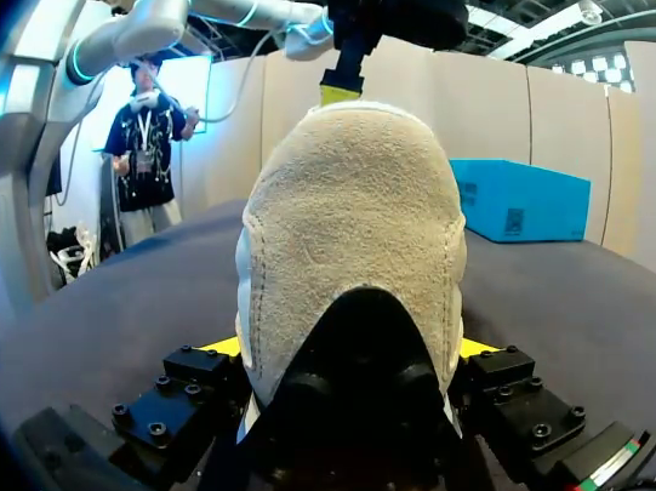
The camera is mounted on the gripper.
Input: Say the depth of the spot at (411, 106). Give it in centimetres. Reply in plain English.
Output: The spot at (411, 106) sits about 154cm away.
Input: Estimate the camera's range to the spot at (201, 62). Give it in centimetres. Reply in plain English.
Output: I'd estimate 141cm.
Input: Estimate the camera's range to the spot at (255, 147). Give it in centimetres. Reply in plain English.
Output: 188cm from the camera.
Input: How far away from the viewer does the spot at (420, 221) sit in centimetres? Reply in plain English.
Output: I'd say 7cm.
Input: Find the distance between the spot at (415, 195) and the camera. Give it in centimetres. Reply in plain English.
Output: The spot at (415, 195) sits about 7cm away.
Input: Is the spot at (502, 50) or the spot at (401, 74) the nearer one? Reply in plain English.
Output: The spot at (401, 74), by the look of it.
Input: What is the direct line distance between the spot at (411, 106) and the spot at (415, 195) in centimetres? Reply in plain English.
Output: 185cm or so.
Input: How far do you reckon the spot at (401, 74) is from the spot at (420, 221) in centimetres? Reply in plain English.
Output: Just about 189cm.
